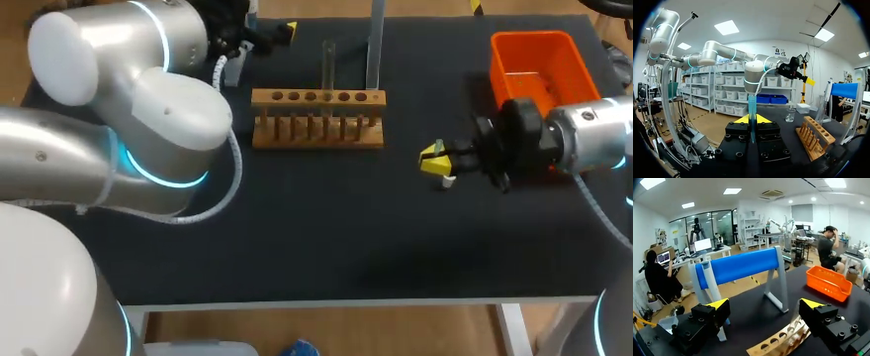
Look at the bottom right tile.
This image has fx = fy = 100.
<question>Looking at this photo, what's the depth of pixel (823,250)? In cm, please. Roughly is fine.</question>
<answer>Estimated at 137 centimeters.</answer>
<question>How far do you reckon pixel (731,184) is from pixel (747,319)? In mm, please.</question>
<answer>Estimated: 3518 millimeters.</answer>
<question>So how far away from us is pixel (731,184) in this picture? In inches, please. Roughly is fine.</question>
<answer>Around 89 inches.</answer>
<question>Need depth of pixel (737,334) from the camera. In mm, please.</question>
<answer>Around 300 millimeters.</answer>
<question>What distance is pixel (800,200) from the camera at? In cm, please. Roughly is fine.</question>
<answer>Close to 370 centimeters.</answer>
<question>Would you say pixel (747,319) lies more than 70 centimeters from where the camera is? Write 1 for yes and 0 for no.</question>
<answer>0</answer>
